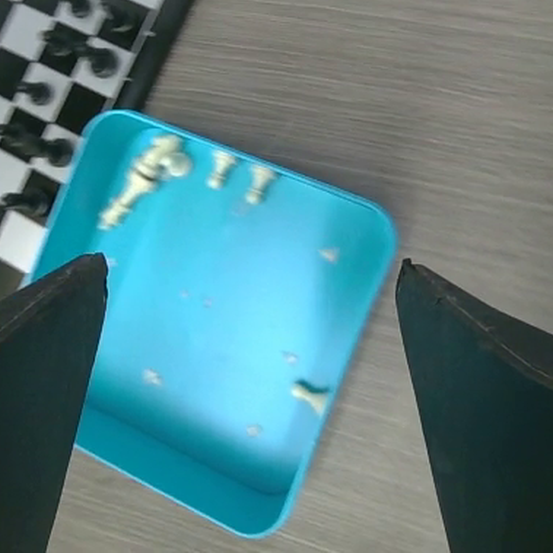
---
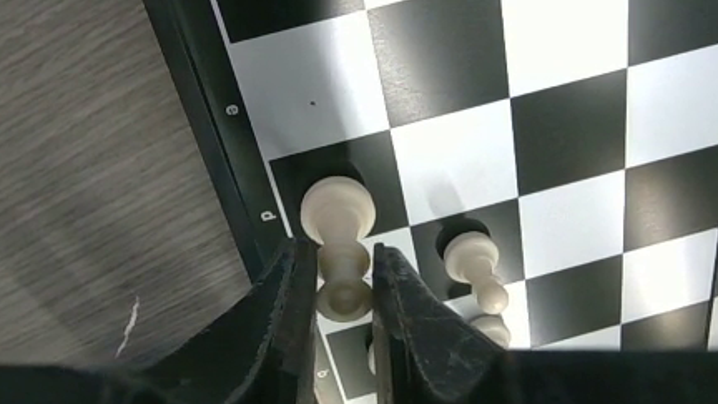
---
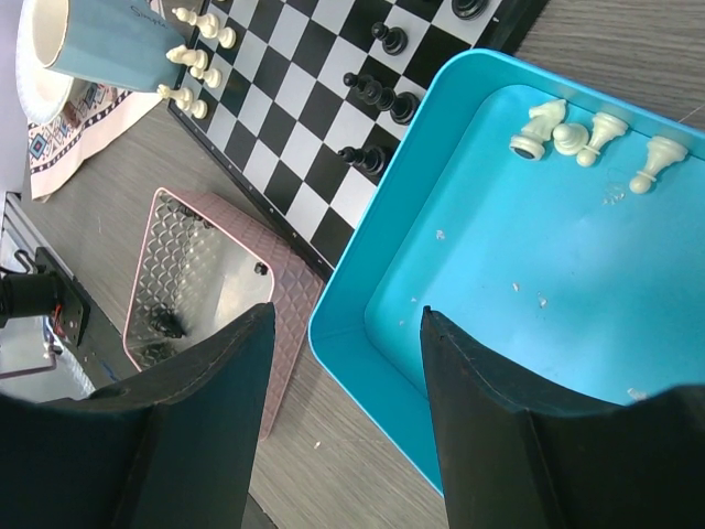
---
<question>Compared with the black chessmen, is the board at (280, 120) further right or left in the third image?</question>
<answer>Left.</answer>
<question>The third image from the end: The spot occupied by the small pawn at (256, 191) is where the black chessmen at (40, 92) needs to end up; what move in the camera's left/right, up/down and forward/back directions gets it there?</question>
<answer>140 millimeters to the right / 65 millimeters down / 22 millimeters back.</answer>
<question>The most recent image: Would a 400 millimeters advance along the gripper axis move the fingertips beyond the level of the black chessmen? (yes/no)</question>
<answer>Yes.</answer>
